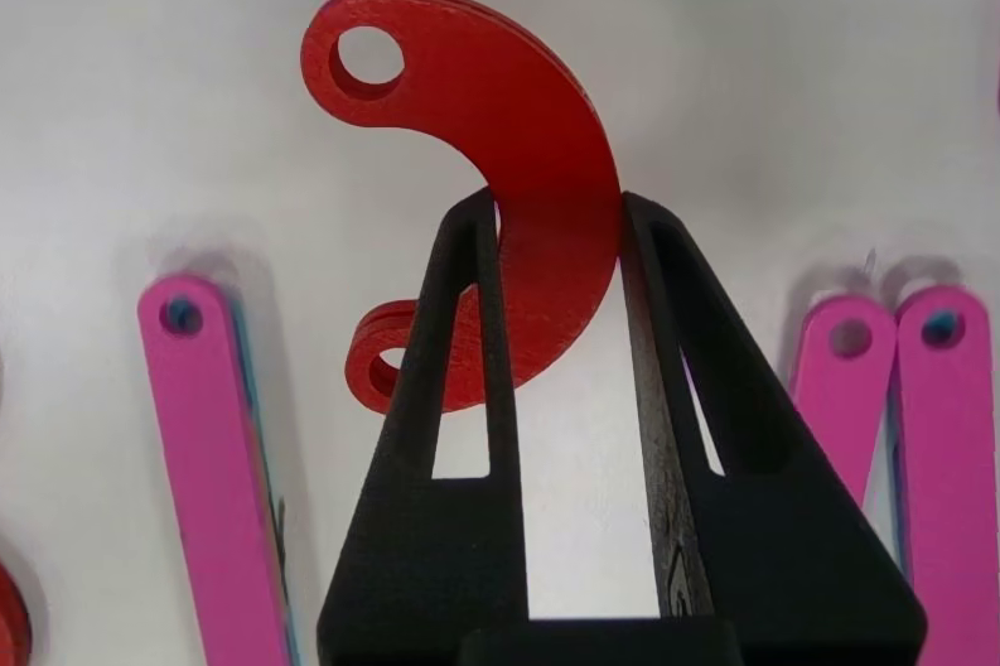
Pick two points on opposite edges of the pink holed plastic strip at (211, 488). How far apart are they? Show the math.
Real span ≈ 2.2 cm
Edge pixels: (173, 496), (264, 478)
Span in the image = √((264 − 173)² + (496 − 478)²) = 93 px
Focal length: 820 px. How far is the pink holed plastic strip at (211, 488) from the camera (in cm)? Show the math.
Distance = focal length × real span ÷ span in the image = 820 × 2.2 ÷ 93 = 19.4 cm
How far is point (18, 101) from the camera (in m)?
0.18
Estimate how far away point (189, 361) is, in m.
0.18
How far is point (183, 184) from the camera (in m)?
0.18
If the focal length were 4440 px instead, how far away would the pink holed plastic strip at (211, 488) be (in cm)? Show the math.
Distance = focal length × real span ÷ span in the image = 4440 × 2.2 ÷ 93 = 105.0 cm
